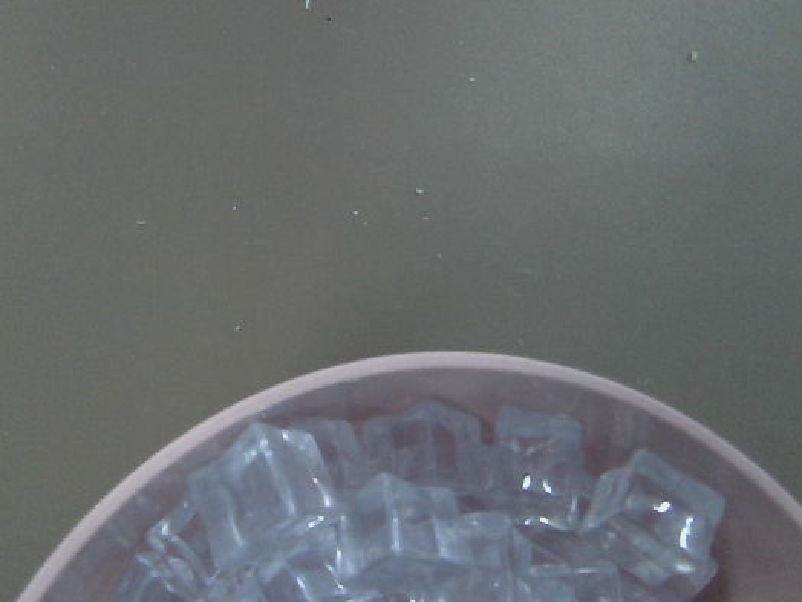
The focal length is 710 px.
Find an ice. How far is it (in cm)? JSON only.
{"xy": [652, 516], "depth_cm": 16.3}
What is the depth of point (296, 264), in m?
0.248
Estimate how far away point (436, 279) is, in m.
0.252
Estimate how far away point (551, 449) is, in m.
0.166
